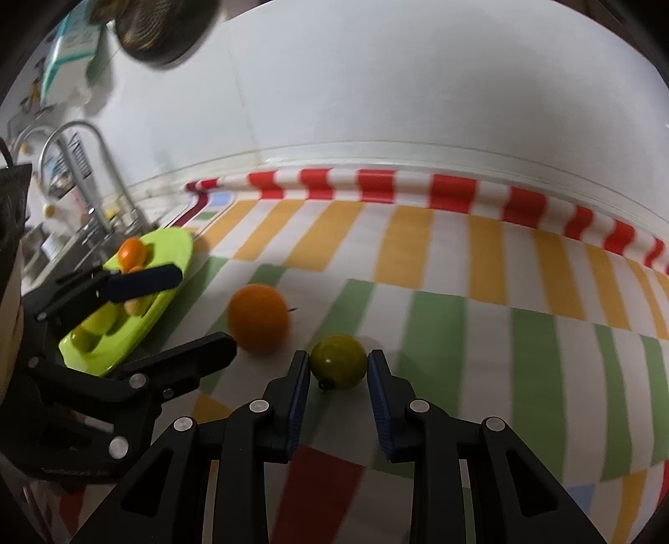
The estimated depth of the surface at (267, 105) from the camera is 22.9 cm.
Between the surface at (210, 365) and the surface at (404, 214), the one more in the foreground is the surface at (210, 365).
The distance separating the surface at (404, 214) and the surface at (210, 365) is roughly 20.8 cm.
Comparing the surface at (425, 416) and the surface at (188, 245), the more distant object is the surface at (188, 245).
